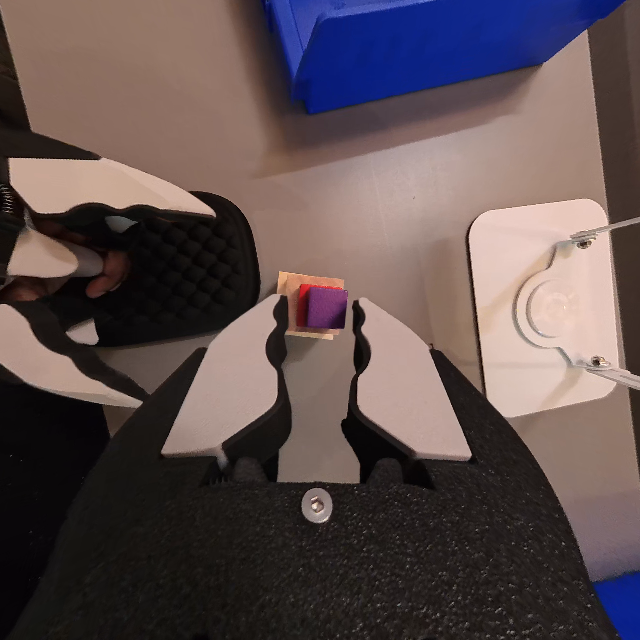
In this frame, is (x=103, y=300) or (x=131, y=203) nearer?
(x=131, y=203)

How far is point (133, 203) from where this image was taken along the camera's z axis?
0.438ft

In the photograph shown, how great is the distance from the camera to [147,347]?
253mm

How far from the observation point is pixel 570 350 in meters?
0.299

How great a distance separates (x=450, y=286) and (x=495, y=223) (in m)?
0.081

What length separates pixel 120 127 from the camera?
24.1 cm

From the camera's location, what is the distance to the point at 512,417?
30.3cm

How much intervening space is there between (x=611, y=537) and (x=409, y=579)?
1.626ft

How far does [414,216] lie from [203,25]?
0.859 feet

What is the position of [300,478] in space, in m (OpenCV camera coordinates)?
(-0.020, 0.164, 0.277)

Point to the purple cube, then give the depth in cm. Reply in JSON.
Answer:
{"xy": [326, 309], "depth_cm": 13.7}

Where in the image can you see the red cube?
(302, 304)

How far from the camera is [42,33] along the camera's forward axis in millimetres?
230

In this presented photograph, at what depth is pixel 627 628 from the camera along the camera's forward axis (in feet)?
0.901

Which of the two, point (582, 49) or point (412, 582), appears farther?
point (582, 49)

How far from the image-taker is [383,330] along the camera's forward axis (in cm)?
10.2

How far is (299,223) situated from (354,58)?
0.128 metres

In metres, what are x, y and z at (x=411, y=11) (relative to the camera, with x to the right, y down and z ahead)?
(0.059, -0.198, 0.172)

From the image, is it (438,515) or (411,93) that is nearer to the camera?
(438,515)
